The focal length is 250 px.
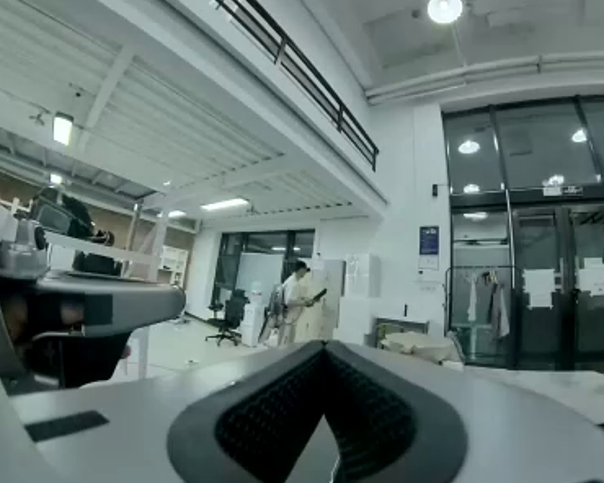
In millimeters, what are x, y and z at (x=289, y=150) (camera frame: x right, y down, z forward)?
(-126, -861, 2259)

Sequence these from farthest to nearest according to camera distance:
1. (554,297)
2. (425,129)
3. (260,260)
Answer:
1. (260,260)
2. (425,129)
3. (554,297)

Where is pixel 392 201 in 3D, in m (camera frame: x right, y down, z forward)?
(1.439, -0.634, 3.716)

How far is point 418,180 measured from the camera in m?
3.503

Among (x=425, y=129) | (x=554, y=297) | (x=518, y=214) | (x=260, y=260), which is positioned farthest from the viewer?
(x=260, y=260)

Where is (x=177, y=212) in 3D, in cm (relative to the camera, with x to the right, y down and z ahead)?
(-259.0, -56.6, 486.1)

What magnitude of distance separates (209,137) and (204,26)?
139.3cm

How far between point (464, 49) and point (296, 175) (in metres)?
3.819

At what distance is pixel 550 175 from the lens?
2.446 metres

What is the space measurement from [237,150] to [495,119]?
13.282 ft

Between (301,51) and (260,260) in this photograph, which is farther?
(260,260)

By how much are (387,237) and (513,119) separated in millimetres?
2938

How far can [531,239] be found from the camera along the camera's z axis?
8.235 ft

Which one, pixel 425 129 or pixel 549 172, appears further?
pixel 425 129

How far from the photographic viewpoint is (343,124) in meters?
3.146

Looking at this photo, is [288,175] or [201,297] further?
[201,297]

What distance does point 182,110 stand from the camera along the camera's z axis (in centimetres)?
213.2

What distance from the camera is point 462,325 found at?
2.877 meters

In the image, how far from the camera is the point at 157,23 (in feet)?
3.671

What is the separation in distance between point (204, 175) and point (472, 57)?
194.21 inches

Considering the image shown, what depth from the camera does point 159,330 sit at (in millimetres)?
4398

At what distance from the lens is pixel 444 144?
342.0 cm

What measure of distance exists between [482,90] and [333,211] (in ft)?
10.946
